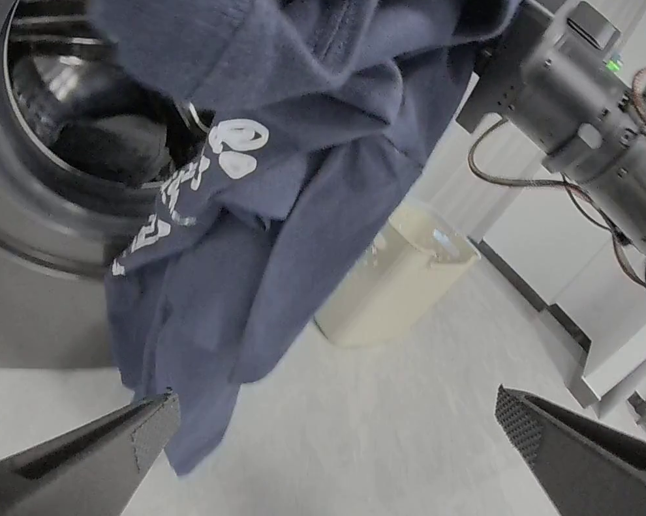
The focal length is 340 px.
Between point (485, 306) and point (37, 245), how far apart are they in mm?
1794

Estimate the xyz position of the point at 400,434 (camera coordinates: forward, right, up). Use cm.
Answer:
(73.7, 17.7, -41.6)

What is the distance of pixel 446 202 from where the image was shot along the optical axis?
5.954 feet

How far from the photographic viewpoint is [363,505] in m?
0.56

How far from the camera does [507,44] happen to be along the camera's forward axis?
13.2cm

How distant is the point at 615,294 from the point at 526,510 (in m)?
1.97

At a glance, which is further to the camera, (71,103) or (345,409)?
(345,409)

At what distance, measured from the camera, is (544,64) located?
4.96 inches

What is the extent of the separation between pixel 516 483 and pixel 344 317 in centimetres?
69.1

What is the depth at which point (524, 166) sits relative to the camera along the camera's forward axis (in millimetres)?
1995

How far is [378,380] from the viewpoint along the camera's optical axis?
0.84m

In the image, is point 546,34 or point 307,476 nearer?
point 546,34

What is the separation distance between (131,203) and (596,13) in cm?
44.9

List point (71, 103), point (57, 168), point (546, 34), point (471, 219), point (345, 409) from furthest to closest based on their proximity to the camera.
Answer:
point (471, 219) → point (345, 409) → point (71, 103) → point (57, 168) → point (546, 34)

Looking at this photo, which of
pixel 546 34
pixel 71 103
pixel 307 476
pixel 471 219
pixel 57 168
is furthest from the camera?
pixel 471 219

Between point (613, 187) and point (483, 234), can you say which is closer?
point (613, 187)

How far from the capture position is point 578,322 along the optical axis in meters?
2.12

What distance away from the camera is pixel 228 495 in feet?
1.52

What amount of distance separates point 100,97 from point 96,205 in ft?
0.92

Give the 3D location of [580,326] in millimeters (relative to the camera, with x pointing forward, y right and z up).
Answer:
(2111, 1892, -547)

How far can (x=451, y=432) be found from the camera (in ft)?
2.69

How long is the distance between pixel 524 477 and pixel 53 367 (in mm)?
1164

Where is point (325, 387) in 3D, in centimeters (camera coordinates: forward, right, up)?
(73.9, 0.6, -29.2)
